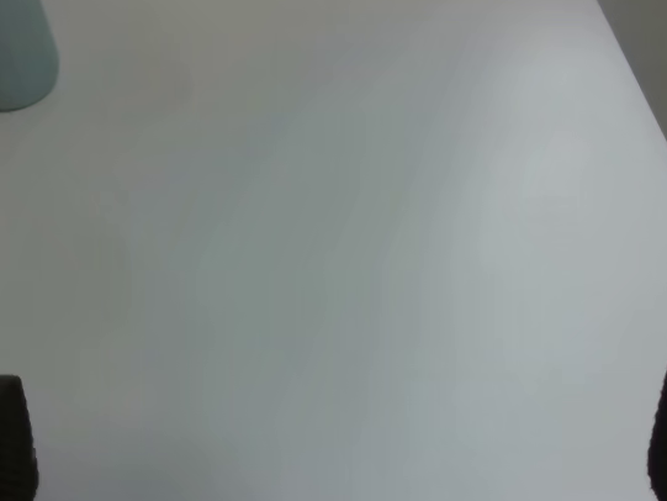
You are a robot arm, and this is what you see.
What's the 3D distance point [429, 277] to point [575, 288]?
a. 7.7 cm
b. 16.9 cm
c. 3.5 cm
=> a
What depth would a depth sensor at the camera report for point [575, 288]?
a. 75.5 cm
b. 21.3 cm
c. 40.1 cm
d. 142.1 cm
=> c
What's the camera depth reading for point [429, 277]?
a. 40.0 cm
b. 321.8 cm
c. 160.7 cm
d. 80.2 cm
=> a
